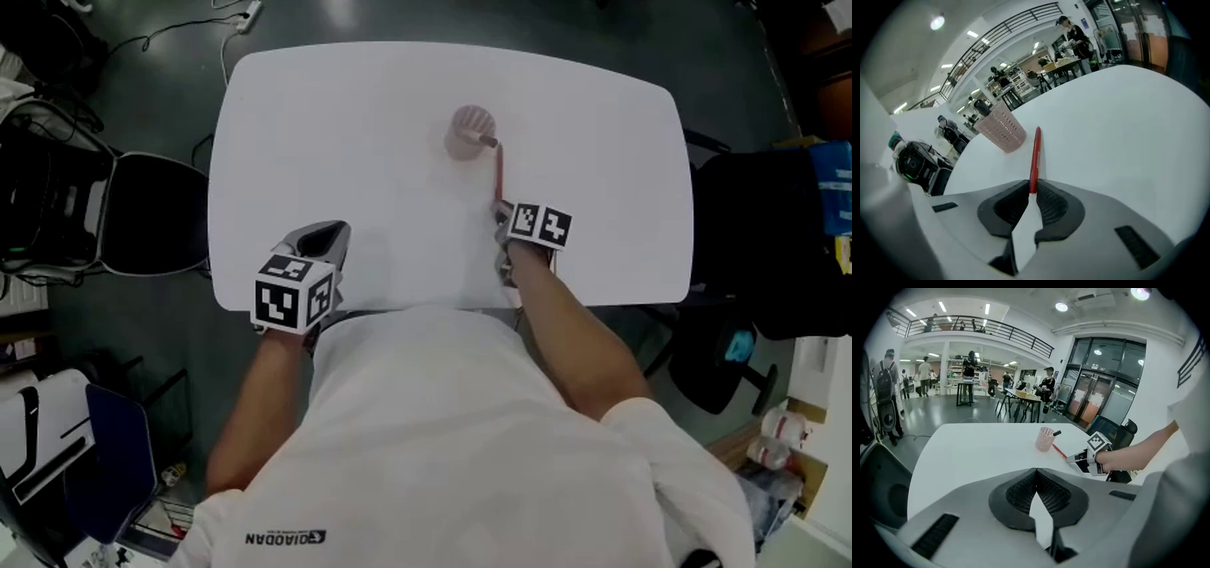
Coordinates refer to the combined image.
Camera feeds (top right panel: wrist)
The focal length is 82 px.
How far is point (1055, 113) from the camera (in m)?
0.21
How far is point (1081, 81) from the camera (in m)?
0.27
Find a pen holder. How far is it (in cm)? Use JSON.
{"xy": [1002, 133], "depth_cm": 16.3}
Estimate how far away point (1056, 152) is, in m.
0.14
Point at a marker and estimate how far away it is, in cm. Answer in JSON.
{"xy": [1035, 156], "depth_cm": 13.9}
